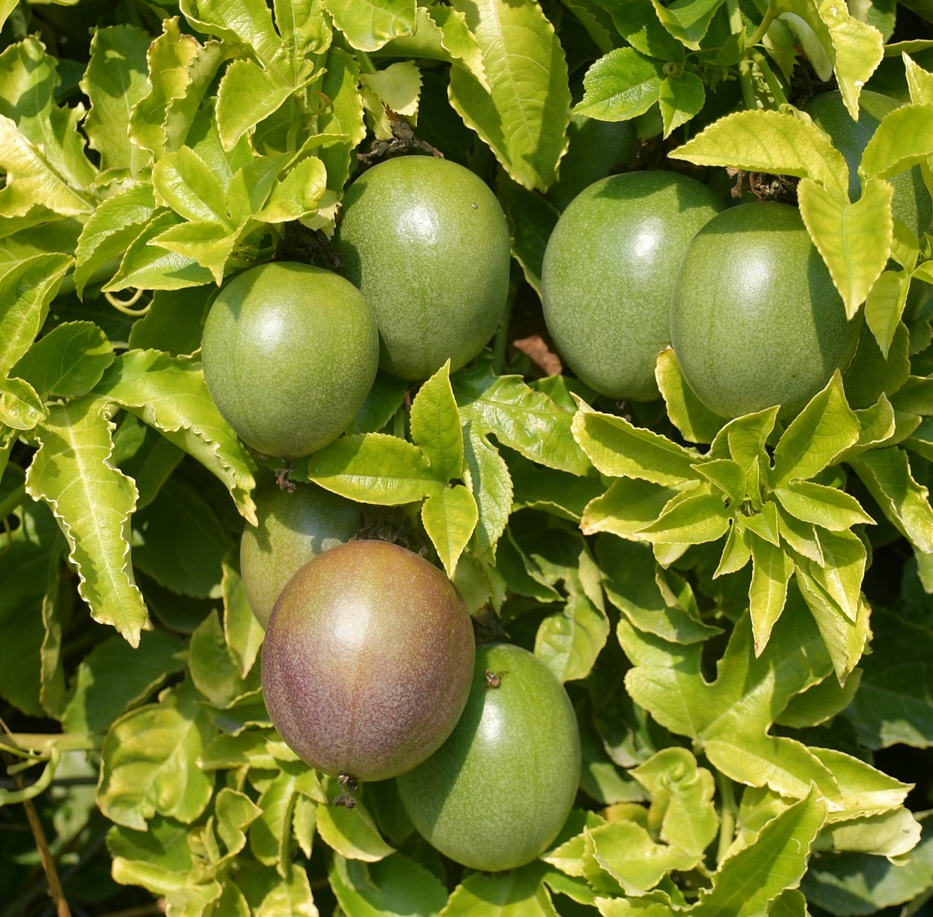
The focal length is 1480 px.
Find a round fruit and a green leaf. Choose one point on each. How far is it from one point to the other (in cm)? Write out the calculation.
Round fruit: pixel (367, 660), depth ~ 37.0 cm
Green leaf: pixel (91, 508), depth ~ 39.3 cm
Difference in the image plane ~ 8.4 cm
Depth difference = 39.3 - 37.0 = 2.3 cm
Distance = sqrt(difference in the image plane**2 + depth difference**2) = sqrt(8.4**2 + 2.3**2) = 8.7 cm
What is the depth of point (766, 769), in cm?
42.6
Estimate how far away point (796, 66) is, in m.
0.40
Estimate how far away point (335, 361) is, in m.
0.37
